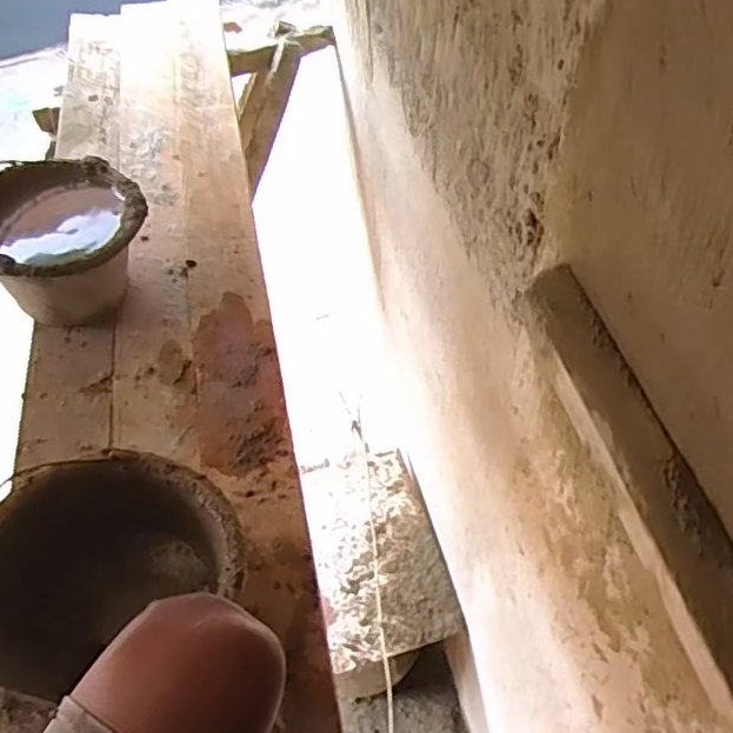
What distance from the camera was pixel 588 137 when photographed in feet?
1.921

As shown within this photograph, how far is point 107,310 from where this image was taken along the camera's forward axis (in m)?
1.059

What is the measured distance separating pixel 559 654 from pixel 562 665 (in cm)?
1.6

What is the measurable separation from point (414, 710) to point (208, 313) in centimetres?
195.6

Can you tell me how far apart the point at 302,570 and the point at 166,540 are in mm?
157

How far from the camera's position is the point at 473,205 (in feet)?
3.158

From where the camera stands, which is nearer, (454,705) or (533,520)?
(533,520)

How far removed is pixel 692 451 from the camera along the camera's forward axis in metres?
0.543

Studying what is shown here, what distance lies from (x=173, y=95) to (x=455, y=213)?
28.95 inches

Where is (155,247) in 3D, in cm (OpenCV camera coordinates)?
(-36.0, -20.3, 117.1)

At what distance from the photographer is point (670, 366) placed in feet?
1.779

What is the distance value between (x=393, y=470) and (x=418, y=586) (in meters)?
0.378

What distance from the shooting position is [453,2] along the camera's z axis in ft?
2.884

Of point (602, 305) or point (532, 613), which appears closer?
point (602, 305)

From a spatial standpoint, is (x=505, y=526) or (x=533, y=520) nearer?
(x=533, y=520)

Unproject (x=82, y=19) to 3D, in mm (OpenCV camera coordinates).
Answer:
(-701, -857, 1705)

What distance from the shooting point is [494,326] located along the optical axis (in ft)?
3.186

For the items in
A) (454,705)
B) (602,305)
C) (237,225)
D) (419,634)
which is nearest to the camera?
(602,305)

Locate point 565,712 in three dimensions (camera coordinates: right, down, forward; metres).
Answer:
(0.325, 0.566, 1.108)

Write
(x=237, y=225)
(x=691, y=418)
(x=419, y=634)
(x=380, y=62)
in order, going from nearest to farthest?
(x=691, y=418) < (x=237, y=225) < (x=380, y=62) < (x=419, y=634)

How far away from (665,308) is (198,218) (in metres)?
0.853

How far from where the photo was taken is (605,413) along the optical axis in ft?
1.912

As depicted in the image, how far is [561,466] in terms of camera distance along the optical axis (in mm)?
840
